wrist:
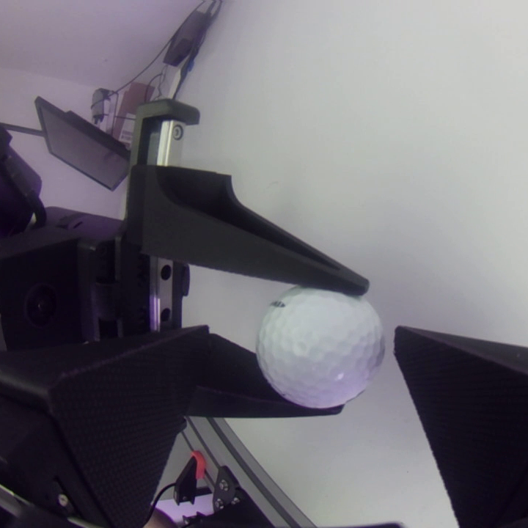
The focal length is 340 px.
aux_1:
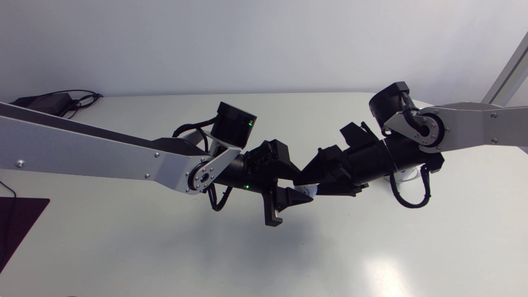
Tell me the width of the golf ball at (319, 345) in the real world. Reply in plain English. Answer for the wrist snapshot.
The breadth of the golf ball at (319, 345) is about 41 mm.

